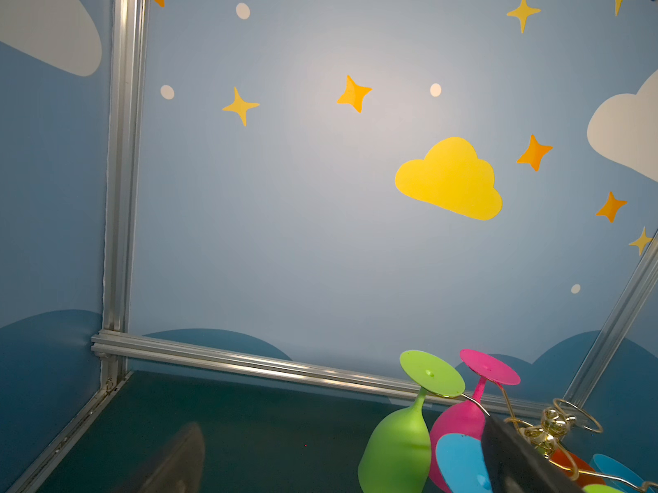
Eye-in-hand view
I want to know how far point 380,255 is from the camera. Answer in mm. That's 590 mm.
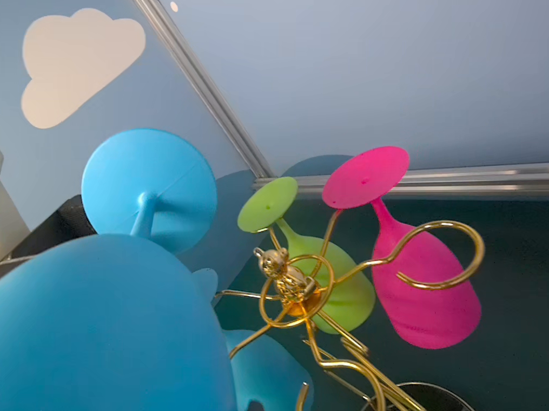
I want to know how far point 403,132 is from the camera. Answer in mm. That's 662 mm.
